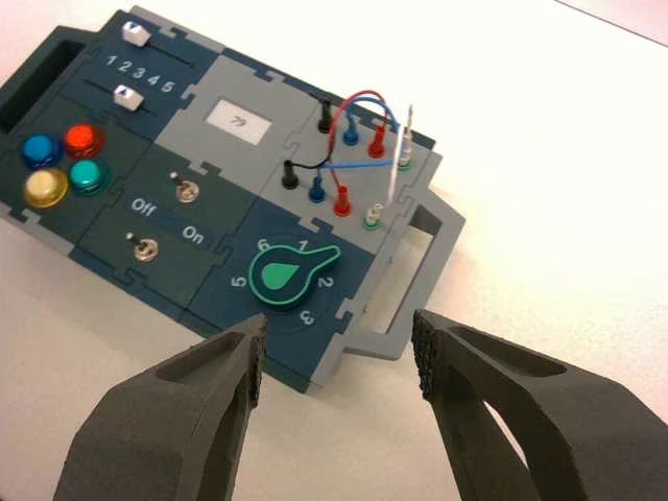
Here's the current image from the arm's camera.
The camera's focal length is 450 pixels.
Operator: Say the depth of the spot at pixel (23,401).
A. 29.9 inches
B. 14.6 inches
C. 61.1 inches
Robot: B
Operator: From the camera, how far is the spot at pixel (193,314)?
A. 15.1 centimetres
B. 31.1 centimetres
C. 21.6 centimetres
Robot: B
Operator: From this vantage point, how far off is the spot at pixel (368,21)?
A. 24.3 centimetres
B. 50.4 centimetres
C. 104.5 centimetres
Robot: B
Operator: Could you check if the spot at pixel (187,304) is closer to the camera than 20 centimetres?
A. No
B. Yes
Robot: A
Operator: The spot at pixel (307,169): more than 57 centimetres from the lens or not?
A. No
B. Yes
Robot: A
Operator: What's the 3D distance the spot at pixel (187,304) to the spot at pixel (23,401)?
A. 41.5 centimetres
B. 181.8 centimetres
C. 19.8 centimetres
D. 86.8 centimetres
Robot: C
